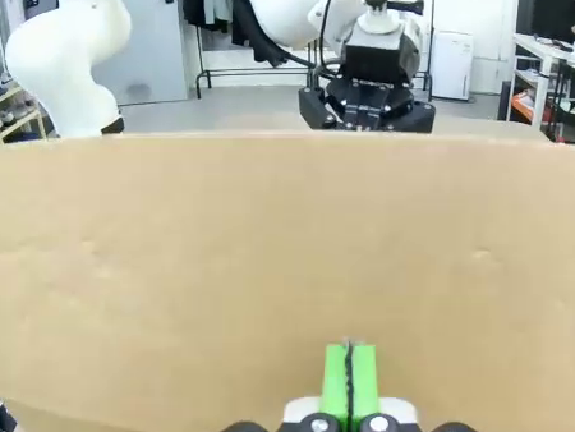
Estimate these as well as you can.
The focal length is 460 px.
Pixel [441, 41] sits 135.5 in from the camera.
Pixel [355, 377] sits 4.8 in from the camera.
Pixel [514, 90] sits 115.7 in from the camera.
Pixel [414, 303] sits 6.0 in from the camera.
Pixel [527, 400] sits 5.9 in from the camera.
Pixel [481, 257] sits 5.7 in from the camera.
